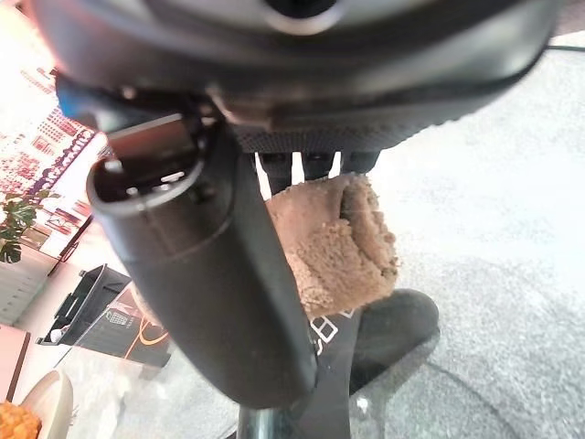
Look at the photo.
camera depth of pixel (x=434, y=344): 448 millimeters
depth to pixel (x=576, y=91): 529 millimeters
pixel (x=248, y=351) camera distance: 82 millimeters
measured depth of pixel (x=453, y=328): 445 millimeters
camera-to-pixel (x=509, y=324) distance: 405 millimeters
